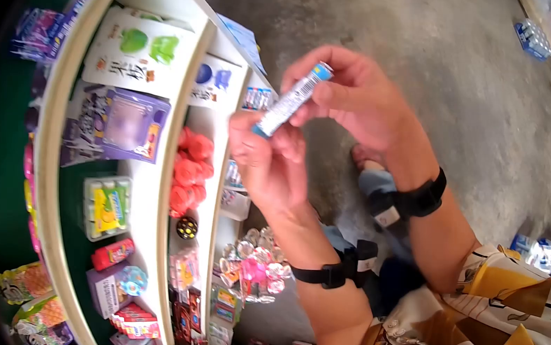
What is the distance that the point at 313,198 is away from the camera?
0.77 m

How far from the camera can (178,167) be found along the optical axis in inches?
17.85

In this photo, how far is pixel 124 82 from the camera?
26.1 cm

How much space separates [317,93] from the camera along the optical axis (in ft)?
0.49

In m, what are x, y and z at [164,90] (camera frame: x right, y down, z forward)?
(-0.185, -0.133, 0.301)

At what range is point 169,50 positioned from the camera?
0.29 m

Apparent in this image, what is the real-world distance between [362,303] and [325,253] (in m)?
0.10

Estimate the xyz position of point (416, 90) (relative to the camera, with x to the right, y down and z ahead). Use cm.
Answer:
(54.5, -33.3, 67.5)

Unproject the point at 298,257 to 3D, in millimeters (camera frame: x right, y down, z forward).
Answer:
(27, 107, 257)

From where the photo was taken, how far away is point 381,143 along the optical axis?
0.19 m

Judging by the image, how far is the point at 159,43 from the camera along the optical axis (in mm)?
273

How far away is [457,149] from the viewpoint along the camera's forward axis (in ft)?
2.06

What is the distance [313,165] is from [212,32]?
564mm

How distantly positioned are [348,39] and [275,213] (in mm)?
861

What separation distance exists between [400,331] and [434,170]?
0.670ft

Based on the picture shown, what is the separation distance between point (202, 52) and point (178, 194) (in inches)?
11.78

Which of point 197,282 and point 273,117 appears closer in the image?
point 273,117

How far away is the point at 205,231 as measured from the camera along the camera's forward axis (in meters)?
0.54

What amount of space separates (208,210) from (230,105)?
0.27 meters
